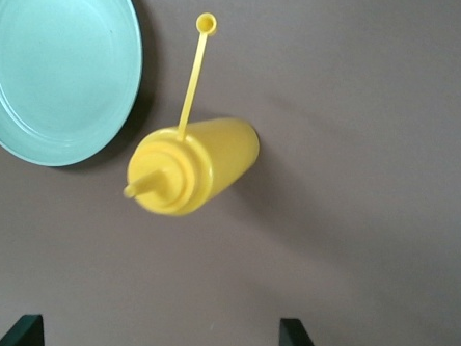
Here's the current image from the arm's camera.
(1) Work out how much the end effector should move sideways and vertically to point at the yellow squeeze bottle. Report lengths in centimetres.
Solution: 1 to the right; 6 up
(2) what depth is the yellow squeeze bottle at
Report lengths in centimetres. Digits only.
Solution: 20
